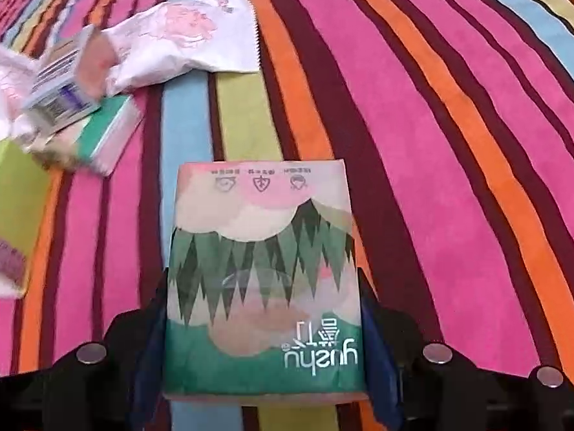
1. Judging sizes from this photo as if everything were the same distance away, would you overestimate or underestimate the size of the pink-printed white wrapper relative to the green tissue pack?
underestimate
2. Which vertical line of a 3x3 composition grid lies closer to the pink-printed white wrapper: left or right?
left
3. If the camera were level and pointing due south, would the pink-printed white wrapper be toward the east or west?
east
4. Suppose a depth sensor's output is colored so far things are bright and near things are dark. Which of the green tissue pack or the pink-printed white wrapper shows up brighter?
the pink-printed white wrapper
